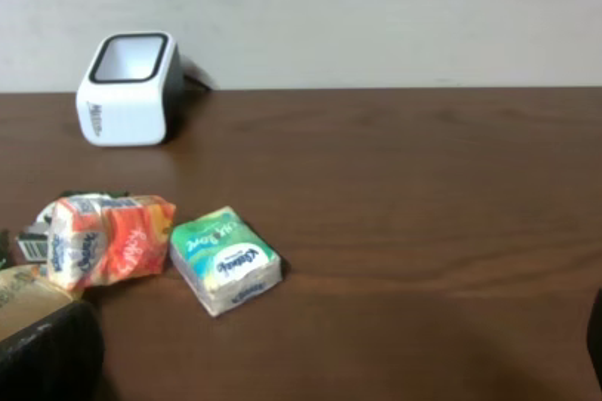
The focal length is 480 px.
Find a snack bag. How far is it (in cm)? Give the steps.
Location: (110, 233)
Edge pixels: (110, 199), (110, 283)
Span in pixels = 283 - 199 = 84 px
Actual span: about 5.7 cm
Distance from the camera = focal length * actual span / span in pixels = 480 * 5.7 / 84 = 32.6 cm
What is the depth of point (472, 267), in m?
0.34
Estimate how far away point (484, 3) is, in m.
0.55
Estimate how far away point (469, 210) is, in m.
0.39
